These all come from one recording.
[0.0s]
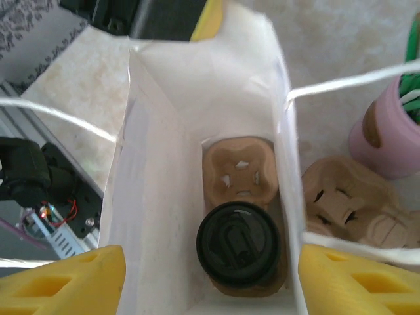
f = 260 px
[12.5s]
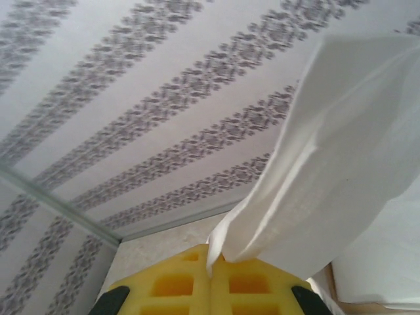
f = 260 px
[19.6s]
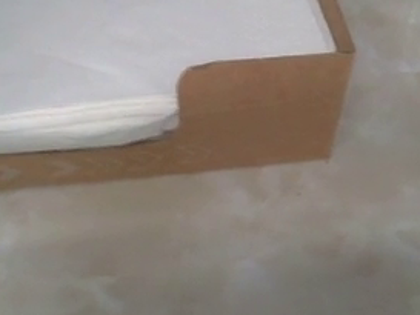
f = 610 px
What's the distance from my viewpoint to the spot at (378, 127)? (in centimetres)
The spot at (378, 127) sits about 25.9 cm away.
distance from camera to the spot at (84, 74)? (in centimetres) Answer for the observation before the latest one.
Close to 54.4 cm.
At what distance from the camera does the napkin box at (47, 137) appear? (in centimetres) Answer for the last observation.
21.2 cm.
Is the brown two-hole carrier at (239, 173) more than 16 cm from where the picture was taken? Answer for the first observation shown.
yes
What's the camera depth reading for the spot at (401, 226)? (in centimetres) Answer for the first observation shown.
Its depth is about 27.7 cm.
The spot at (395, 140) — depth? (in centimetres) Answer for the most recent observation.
Its depth is about 25.4 cm.
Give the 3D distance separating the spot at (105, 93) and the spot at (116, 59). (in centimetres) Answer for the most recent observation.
That's roughly 1.7 cm.
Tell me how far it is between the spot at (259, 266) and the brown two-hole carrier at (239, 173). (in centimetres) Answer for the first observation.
15.5 cm or so.
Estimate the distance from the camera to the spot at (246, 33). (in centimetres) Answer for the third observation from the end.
It's about 18.7 cm away.
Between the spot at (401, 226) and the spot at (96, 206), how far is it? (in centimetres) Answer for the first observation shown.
Best guess: 43.7 cm.
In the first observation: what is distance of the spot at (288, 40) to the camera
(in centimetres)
I'd estimate 45.6 cm.
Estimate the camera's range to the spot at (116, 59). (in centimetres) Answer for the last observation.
Around 22.0 cm.
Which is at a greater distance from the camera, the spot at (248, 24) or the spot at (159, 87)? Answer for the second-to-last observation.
Farther: the spot at (159, 87)
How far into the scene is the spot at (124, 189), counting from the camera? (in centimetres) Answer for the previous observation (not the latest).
About 80.6 cm.
